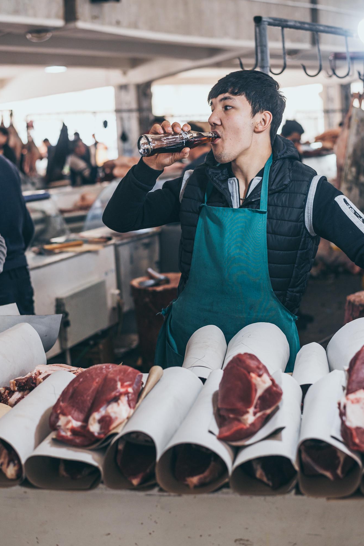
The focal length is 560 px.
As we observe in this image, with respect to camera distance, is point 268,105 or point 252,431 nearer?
point 252,431

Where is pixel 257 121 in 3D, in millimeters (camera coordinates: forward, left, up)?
(2011, -273, 544)

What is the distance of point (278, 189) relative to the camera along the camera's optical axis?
1.99 metres

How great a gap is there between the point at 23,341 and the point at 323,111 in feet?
34.9

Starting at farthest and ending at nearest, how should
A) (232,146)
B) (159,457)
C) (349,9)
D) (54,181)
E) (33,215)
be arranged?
(349,9) > (54,181) > (33,215) > (232,146) > (159,457)

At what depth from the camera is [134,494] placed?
121 cm

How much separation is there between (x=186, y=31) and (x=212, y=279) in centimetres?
714

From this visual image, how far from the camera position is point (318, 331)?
5.56 m

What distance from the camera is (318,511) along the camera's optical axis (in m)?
1.18

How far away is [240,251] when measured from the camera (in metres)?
2.01

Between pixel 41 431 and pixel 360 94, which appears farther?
pixel 360 94

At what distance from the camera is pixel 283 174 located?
79.4 inches

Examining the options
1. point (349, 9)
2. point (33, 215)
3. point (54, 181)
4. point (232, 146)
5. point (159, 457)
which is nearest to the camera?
point (159, 457)

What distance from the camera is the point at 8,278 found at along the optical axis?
3180 millimetres

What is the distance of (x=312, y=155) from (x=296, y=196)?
6.84m

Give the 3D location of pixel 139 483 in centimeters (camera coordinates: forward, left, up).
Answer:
(122, 9, -46)

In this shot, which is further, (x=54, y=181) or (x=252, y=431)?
(x=54, y=181)

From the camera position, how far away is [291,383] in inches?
53.8

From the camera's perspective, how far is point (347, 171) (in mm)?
5335

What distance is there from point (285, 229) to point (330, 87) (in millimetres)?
15778

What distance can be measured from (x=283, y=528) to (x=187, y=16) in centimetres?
824

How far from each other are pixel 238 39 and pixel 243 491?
29.2ft

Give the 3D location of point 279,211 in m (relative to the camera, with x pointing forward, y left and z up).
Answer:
(2.00, -0.35, 0.22)
